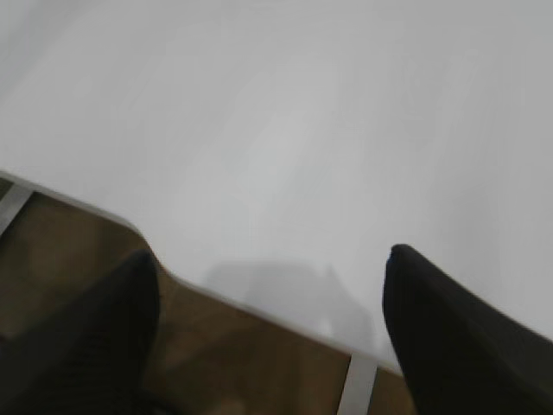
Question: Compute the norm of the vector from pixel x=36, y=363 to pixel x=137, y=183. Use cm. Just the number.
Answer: 26.5

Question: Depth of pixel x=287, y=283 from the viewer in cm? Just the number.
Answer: 29.2

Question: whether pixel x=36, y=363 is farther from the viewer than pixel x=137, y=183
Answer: no

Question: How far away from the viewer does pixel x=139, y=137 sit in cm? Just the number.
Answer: 34.0

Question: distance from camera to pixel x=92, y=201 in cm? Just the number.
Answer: 31.3

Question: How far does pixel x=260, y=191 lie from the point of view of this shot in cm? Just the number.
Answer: 32.3

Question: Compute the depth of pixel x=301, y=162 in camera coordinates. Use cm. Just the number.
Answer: 33.6

